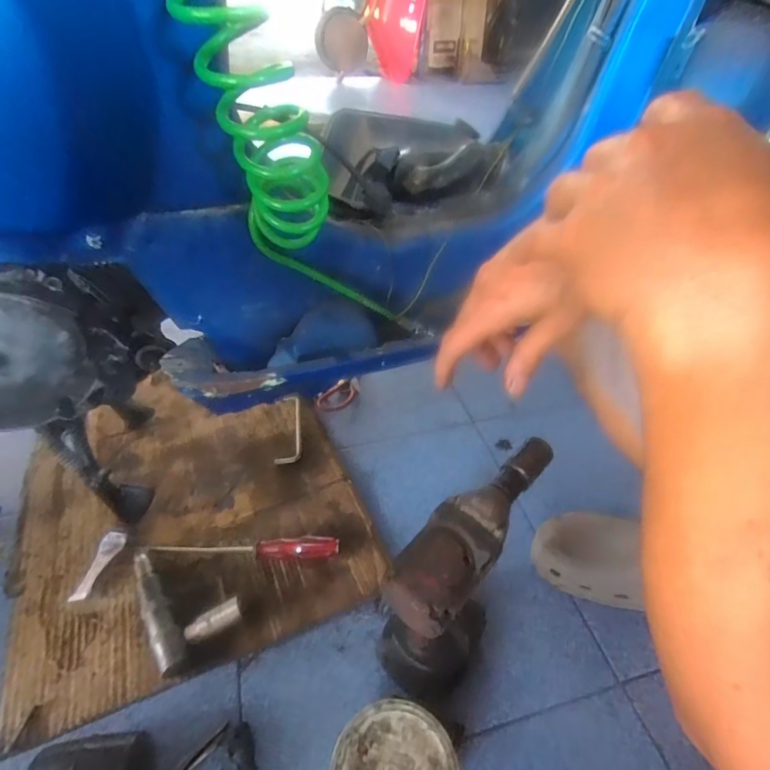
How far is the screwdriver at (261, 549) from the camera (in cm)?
58.4
